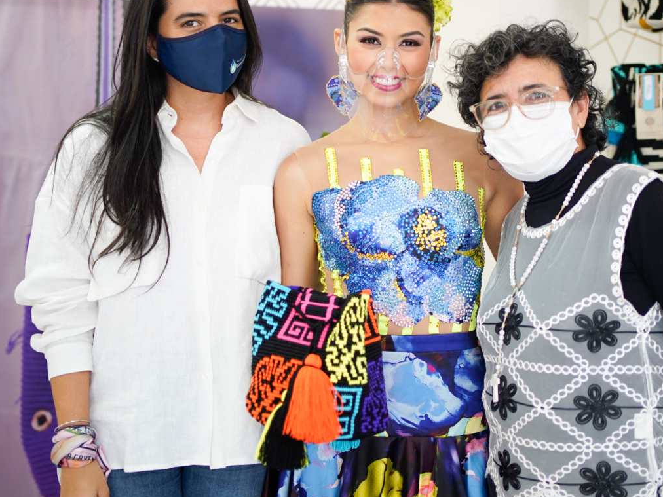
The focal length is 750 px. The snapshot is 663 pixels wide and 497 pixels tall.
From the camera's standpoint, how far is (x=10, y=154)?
9.47ft

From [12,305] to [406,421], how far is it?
6.12ft

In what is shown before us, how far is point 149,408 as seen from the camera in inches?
63.4

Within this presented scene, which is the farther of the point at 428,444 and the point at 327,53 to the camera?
the point at 327,53

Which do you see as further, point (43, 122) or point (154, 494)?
point (43, 122)

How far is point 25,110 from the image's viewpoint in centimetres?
289

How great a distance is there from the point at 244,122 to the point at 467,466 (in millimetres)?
920

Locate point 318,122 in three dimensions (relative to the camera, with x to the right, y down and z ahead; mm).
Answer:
(-53, -539, 3190)

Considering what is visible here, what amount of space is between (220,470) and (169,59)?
2.93 feet

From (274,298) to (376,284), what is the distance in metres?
0.22

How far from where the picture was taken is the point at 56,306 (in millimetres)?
1613

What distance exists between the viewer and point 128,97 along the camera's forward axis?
1656 millimetres

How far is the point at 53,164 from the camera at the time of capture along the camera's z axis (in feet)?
5.41

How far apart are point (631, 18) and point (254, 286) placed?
66.6 inches

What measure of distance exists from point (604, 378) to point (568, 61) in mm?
616

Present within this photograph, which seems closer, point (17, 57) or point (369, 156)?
point (369, 156)

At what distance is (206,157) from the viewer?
1.68 meters

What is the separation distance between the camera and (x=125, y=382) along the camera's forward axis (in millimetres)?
1619

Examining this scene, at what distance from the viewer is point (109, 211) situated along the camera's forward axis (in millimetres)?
1607

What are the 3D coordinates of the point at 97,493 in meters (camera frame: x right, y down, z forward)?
(-0.47, 0.49, 1.57)

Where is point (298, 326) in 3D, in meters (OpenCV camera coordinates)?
(-0.07, 0.16, 1.58)
